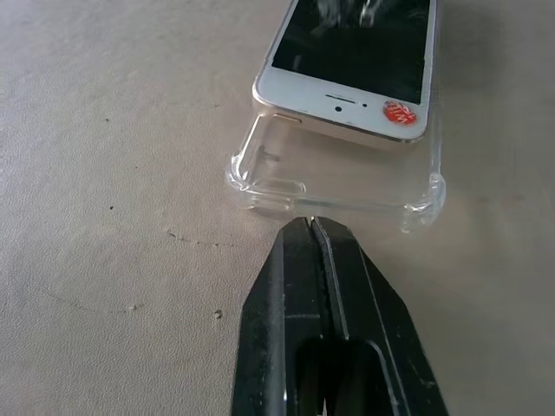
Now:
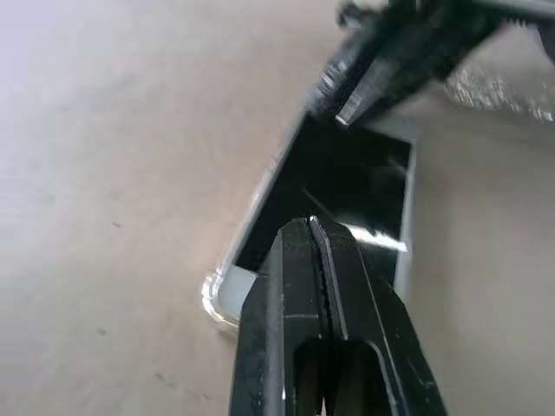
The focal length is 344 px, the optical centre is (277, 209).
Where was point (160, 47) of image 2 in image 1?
out of view
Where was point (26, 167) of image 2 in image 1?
out of view
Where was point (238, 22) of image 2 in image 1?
out of view
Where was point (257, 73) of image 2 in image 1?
out of view
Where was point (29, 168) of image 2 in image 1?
out of view
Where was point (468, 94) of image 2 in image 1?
out of view
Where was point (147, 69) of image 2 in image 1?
out of view
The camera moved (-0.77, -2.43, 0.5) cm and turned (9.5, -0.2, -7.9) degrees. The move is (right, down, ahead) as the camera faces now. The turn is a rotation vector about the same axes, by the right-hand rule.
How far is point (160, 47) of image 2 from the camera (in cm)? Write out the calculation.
In image 1: out of view, so can't triangulate
Depth by eye ≈ 17.0 cm
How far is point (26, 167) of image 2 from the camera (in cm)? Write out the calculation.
In image 1: out of view, so can't triangulate
Depth by eye ≈ 11.5 cm
